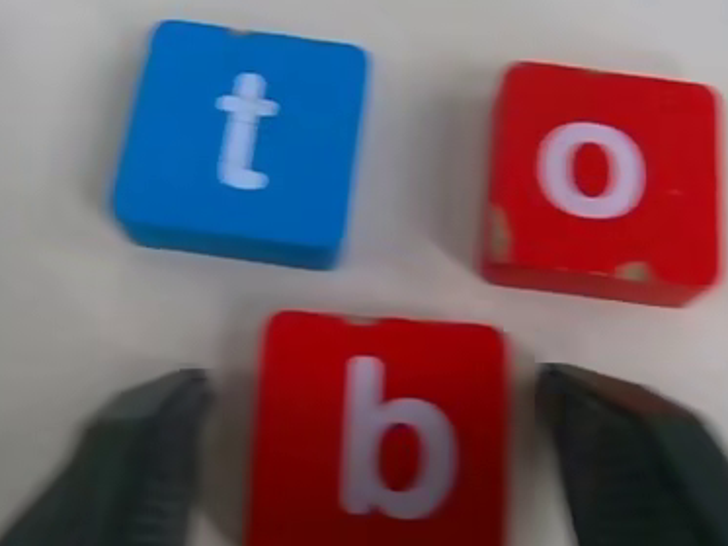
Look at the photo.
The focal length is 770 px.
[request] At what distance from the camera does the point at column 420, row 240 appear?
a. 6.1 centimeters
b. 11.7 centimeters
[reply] b. 11.7 centimeters
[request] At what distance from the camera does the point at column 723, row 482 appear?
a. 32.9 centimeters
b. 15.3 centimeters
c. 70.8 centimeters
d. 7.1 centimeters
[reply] d. 7.1 centimeters
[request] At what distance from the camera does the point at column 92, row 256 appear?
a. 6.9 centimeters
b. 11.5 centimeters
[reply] b. 11.5 centimeters
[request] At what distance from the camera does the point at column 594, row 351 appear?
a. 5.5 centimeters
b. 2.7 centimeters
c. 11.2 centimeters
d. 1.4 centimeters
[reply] c. 11.2 centimeters
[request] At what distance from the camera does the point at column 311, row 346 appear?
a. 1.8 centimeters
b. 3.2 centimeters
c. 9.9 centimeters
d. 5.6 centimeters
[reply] c. 9.9 centimeters
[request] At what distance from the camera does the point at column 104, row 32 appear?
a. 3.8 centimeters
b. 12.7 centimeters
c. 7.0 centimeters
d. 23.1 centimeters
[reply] b. 12.7 centimeters
